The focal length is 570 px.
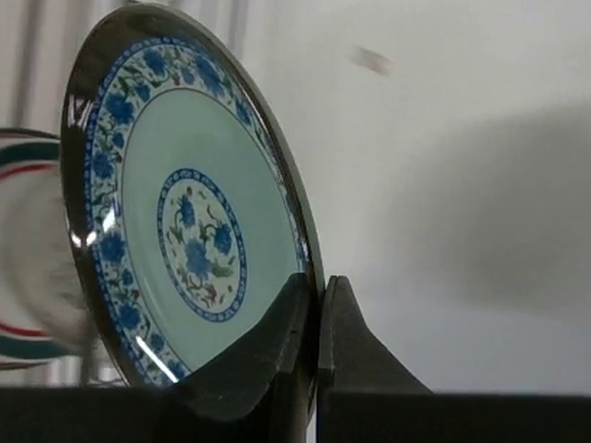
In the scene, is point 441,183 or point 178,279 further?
point 441,183

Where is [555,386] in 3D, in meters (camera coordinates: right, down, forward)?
(0.102, 0.065, 0.214)

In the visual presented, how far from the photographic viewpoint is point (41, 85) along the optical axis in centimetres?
76.1

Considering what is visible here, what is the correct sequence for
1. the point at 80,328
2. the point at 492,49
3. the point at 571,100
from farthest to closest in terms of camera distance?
the point at 80,328 > the point at 492,49 > the point at 571,100

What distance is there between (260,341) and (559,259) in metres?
0.164

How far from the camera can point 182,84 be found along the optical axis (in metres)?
0.172

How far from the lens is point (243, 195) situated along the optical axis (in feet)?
0.548

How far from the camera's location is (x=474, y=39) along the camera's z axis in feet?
0.879

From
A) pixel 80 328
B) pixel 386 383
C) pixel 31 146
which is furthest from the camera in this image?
pixel 31 146

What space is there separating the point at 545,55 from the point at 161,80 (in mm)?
163

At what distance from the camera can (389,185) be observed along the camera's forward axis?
30.2 centimetres

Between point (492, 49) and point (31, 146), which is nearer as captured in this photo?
point (492, 49)

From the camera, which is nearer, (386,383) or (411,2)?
(386,383)

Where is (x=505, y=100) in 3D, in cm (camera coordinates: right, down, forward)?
(9.5, -5.5, 25.0)

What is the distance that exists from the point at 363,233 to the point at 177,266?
0.459 ft

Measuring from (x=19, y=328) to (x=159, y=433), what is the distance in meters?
0.493

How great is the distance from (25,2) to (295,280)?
2.527 ft

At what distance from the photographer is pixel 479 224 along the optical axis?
25.3cm

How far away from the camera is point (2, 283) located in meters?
0.474

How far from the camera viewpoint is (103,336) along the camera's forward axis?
21.7cm

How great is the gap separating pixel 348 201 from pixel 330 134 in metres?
0.047

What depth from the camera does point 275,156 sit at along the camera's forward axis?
0.150 metres

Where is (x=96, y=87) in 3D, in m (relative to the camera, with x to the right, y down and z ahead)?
(-0.067, -0.045, 0.196)
